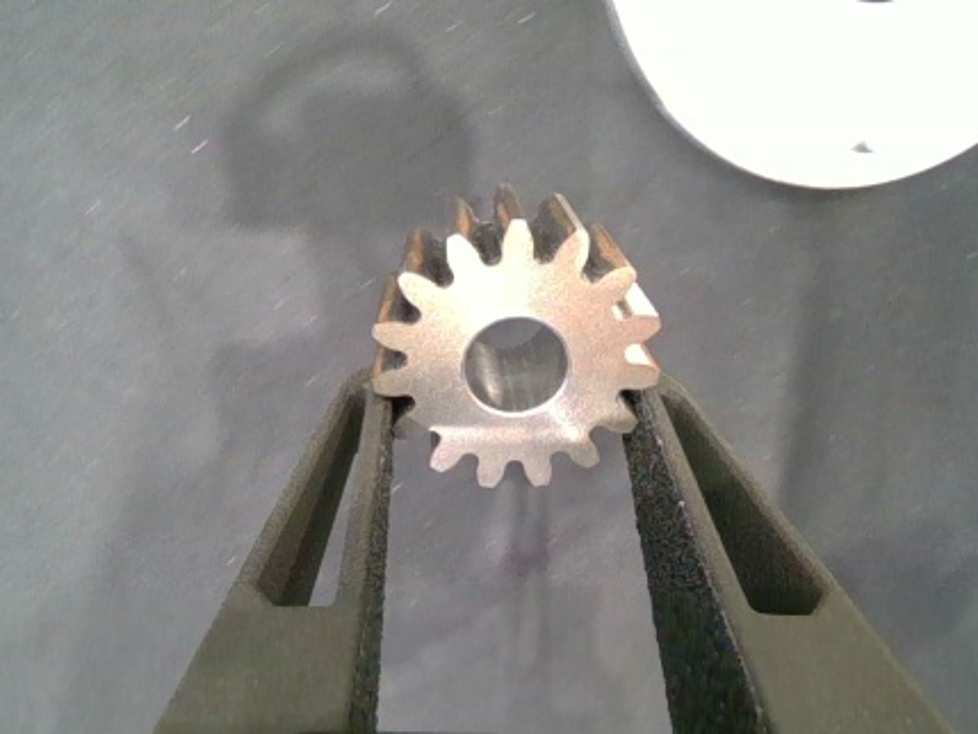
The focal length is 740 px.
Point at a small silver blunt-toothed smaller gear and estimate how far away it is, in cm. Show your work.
Pixel: (473, 295)
Edges: (401, 420), (626, 261)
Apparent span = √((626 − 401)² + (420 − 261)²) = 276 px
Real span ≈ 3.9 cm
Depth = focal length × real span / apparent span = 740 × 3.9 / 276 = 10.5 cm
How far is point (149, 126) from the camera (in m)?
0.184
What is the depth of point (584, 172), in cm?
20.1
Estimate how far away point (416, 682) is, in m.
0.253
